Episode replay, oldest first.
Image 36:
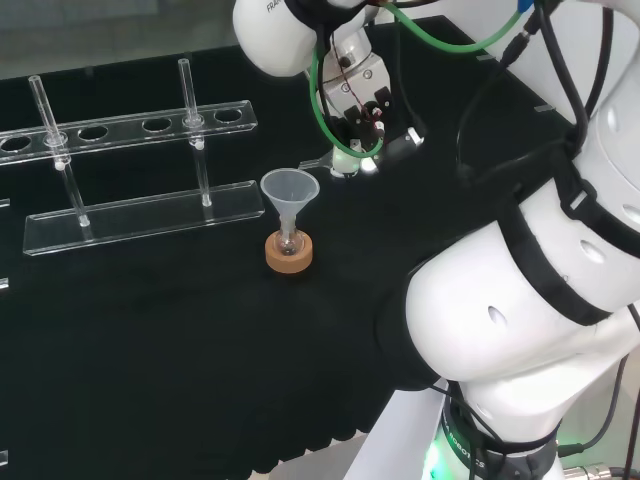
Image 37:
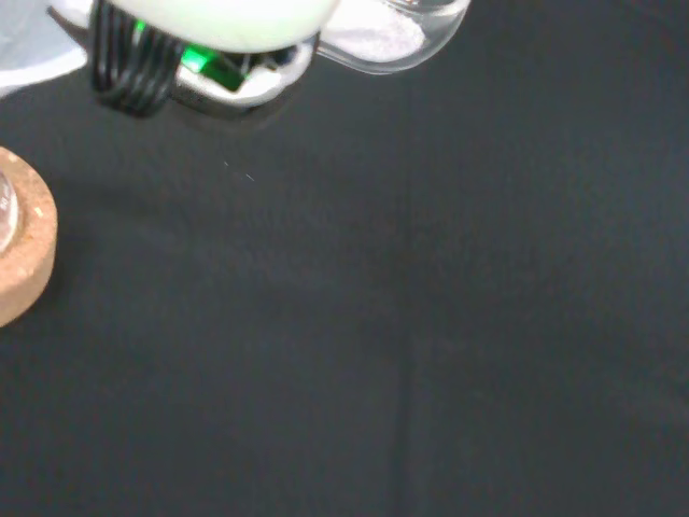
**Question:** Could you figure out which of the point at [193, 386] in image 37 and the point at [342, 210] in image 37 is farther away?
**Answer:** the point at [342, 210] in image 37

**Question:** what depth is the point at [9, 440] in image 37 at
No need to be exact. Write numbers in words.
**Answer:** twenty-five centimetres

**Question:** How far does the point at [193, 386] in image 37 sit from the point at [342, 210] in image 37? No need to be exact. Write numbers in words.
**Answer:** fourteen centimetres

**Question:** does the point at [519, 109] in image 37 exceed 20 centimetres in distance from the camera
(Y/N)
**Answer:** Y

